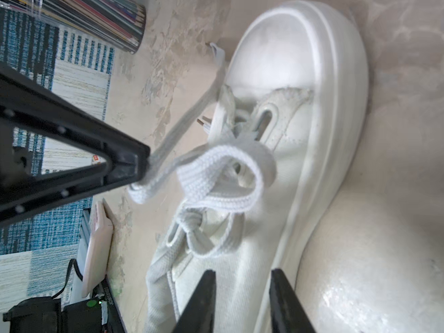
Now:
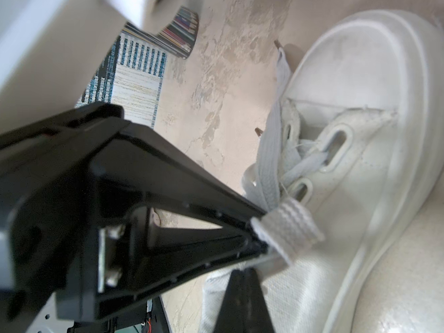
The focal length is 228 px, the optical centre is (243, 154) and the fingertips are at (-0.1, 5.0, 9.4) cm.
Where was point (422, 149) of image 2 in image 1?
[335, 123]
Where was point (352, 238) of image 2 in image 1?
[281, 209]
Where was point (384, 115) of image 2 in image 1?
[302, 93]
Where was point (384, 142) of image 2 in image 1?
[303, 118]
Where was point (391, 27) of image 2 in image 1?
[306, 14]
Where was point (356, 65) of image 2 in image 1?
[279, 49]
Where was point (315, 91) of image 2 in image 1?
[247, 75]
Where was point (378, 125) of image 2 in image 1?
[298, 103]
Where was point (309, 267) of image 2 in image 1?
[244, 243]
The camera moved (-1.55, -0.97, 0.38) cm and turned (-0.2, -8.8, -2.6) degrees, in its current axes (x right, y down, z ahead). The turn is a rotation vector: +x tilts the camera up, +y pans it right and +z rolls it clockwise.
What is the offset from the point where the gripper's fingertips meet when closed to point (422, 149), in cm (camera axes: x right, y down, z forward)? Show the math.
In image 1: (335, 123)
Lens distortion: small
Corrected for the turn = (335, 123) rotated by (0.2, 8.8, 2.6) degrees = (380, 125)
Disparity in x = 380 − 422 = -42 px
Pixels from centre = 380 − 243 = 137 px
Depth = (focal length × move right − pixels from centre × move ahead) ÷ disparity = (228 × (-1.55) − 137 × 0.38) ÷ (-42) = (-353.4 − 52.06) ÷ (-42) = -405.46 ÷ (-42) = 9.7 cm
Right of the camera = (x − centre x) × depth ÷ focal length = (422 − 243) × 9.7 ÷ 228 = 7.6 cm
Down from the camera = (y − centre y) × depth ÷ focal length = (149 − 154) × 9.7 ÷ 228 = -0.2 cm
From the fingertips = (right, down, depth) − fingertips = (7.6, -0.2, 9.7) − (-0.1, 5.0, 9.4) = (7.7, -5.2, 0.3) cm
Between the fingers? no
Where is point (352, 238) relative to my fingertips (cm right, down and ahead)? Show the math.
In image 1: (281, 209)
Lens distortion: small
Corrected for the turn = (281, 209) rotated by (0.2, 8.8, 2.6) degrees = (316, 213)
Disparity in x = 316 − 352 = -36 px
Pixels from centre = 316 − 243 = 73 px
Depth = (focal length × move right − pixels from centre × move ahead) ÷ disparity = (228 × (-1.55) − 73 × 0.38) ÷ (-36) = (-353.4 − 27.74) ÷ (-36) = -381.14 ÷ (-36) = 10.6 cm
Right of the camera ≈ 5.1 cm
Down from the camera ≈ 3.6 cm
From the fingertips = (right, down, depth) − fingertips = (5.1, 3.6, 10.6) − (-0.1, 5.0, 9.4) = (5.2, -1.4, 1.2) cm
Between the fingers? no
